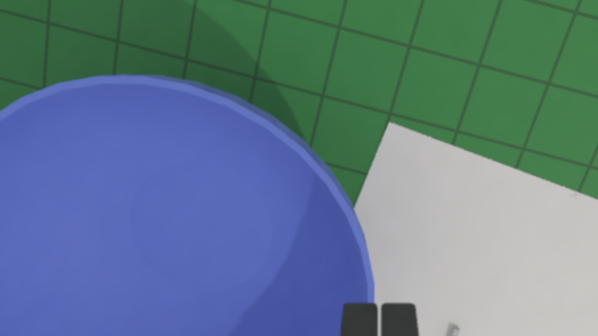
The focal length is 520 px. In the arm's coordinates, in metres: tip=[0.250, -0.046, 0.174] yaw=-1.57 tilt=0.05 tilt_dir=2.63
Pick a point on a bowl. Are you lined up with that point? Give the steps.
Bowl: pixel (166, 245)
Spot straight below the gripper: (385, 137)
Offset right in the picture ≈ -0.121 m
Offset up in the picture ≈ -0.063 m
Picture right, in the arm's axes = (cos(yaw), sin(yaw)) = (cos(-1.57), sin(-1.57)) = (0.001, -1.000)
Picture up, in the arm's axes = (-sin(yaw), cos(yaw)) = (1.000, 0.001)
Move = offset right * picture right + offset up * picture up = -0.121 * (0.001, -1.000) + (-0.063) * (1.000, 0.001) = (-0.063, 0.121) m
Target = tip + move = (0.250, -0.046) + (-0.063, 0.121) = (0.187, 0.075) m
Distance to move = sqrt((-0.063)^2 + 0.121^2) = 0.136 m
Lined up (within 0.02 m)? 0.136 >= 0.02, so no
